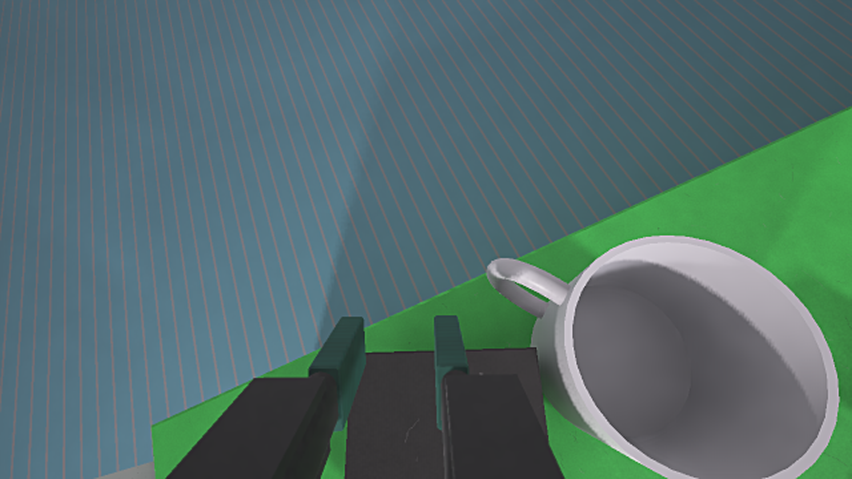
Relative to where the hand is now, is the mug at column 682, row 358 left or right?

right

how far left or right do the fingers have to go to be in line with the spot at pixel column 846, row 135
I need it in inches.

right 11.2 in

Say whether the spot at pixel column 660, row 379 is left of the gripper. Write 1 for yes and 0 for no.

0

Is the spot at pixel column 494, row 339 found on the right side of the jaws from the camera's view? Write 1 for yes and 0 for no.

1

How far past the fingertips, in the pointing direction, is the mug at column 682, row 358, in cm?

5.1 cm

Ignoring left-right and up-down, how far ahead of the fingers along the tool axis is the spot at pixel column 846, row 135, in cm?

11.1 cm

